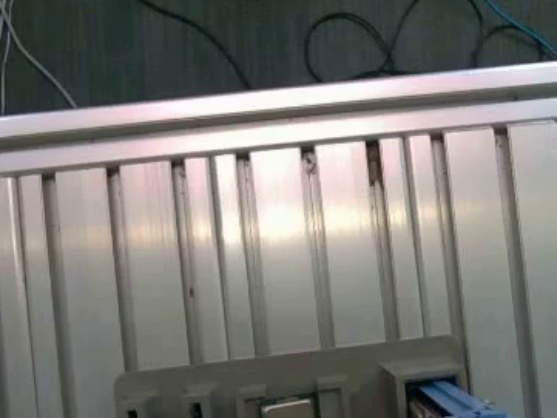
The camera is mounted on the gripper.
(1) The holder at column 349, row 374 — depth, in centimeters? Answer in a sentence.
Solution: Looking through the camera, the holder at column 349, row 374 is about 35.0 centimeters away.
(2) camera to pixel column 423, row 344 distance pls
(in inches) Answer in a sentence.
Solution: In this image, the depth of pixel column 423, row 344 is roughly 13.9 inches.
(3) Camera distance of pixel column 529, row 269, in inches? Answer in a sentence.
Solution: The distance between the lens and pixel column 529, row 269 is 14.4 inches.
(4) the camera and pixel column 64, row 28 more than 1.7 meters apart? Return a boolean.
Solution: False
